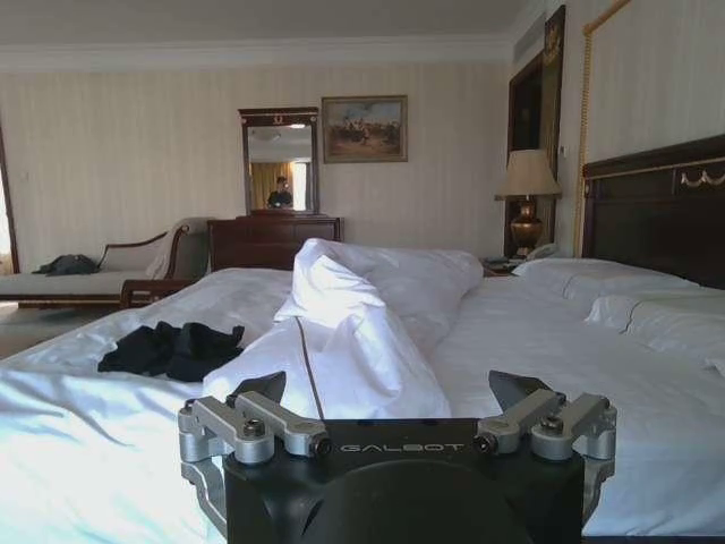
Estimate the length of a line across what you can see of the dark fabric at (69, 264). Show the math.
Actual size ≈ 50.8 cm
Edges: (39, 266), (95, 263)
Size in the image = sqrt((95 - 39)^2 + (266 - 263)^2) = 56 px
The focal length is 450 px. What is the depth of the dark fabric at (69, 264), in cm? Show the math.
Depth = focal length * actual size / size in the image = 450 * 50.8 / 56 = 408.2 cm
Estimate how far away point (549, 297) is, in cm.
190.8
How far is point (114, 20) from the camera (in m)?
3.590
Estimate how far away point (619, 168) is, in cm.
216.1
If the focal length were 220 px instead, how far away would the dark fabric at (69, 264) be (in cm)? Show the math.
Depth = focal length * actual size / size in the image = 220 * 50.8 / 56 = 199.6 cm
